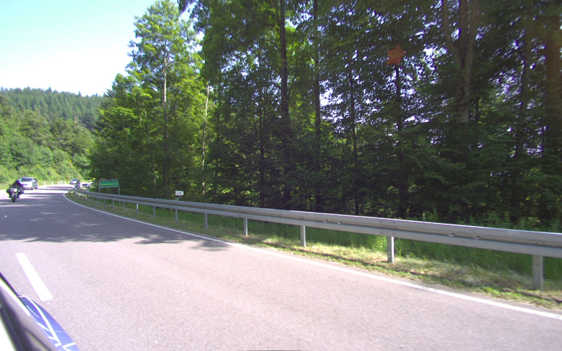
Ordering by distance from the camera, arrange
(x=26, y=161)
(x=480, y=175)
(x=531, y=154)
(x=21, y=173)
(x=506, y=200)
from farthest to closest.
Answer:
(x=26, y=161) > (x=21, y=173) > (x=506, y=200) > (x=531, y=154) > (x=480, y=175)

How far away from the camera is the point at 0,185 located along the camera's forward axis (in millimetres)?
51961

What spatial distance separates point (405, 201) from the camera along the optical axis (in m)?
9.20

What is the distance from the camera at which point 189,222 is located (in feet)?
41.6

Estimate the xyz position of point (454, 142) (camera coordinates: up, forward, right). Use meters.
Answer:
(1.02, 9.66, 5.88)

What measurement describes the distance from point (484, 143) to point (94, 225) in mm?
13367

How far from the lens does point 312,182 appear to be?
10322mm

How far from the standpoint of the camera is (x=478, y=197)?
8.60 m

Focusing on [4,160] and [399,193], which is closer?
[399,193]

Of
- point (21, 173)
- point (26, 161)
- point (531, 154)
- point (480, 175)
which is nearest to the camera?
point (480, 175)

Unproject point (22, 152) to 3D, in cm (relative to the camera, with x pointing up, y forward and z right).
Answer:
(521, 7105, -6193)

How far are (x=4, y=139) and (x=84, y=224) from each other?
8588 cm

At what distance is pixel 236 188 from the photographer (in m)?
14.5

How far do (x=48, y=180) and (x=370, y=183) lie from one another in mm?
92265

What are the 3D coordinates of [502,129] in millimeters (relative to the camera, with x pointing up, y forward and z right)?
(1225, 8080, 6253)

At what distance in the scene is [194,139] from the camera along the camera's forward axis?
29503 millimetres

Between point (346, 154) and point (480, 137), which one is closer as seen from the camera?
point (480, 137)

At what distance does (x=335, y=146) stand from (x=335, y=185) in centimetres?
131

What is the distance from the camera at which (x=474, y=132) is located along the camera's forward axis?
8.48 metres

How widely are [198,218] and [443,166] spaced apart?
33.1 ft

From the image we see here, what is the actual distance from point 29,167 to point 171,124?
66.3 metres

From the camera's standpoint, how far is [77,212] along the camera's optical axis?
47.6 ft

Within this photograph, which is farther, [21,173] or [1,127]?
[1,127]
